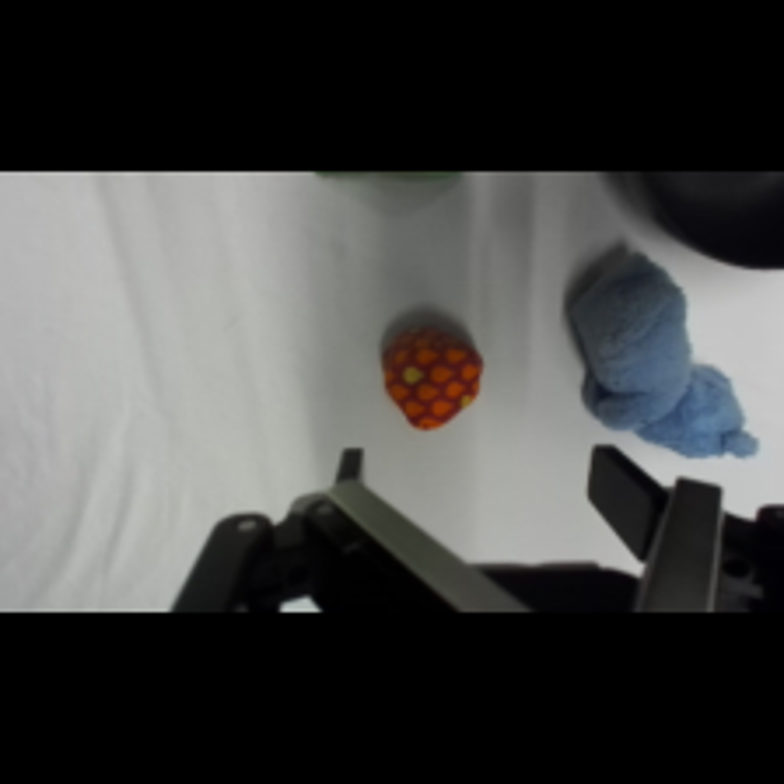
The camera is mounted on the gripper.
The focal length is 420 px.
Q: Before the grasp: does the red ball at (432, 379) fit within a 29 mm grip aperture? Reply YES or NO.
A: NO
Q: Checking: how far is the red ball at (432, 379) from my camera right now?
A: 11.0 in
